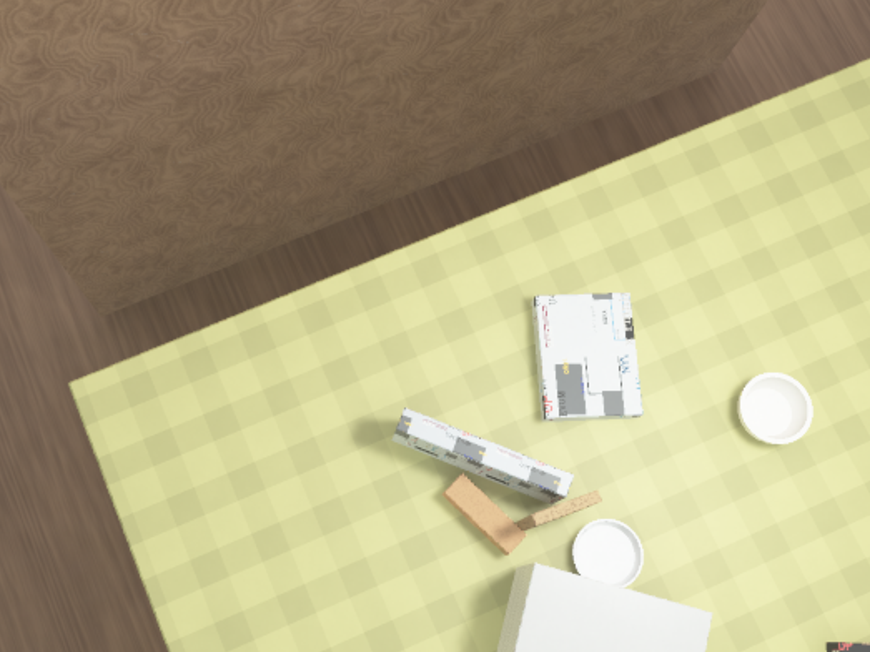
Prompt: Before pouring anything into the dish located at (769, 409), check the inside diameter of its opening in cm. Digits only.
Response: 5.4

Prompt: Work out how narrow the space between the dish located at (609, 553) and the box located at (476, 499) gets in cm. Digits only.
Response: 4.1

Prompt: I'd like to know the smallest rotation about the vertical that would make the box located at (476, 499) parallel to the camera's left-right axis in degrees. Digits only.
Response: 43

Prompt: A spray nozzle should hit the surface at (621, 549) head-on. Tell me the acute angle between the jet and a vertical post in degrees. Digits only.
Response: 0

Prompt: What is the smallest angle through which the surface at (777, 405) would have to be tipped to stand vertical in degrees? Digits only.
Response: 89

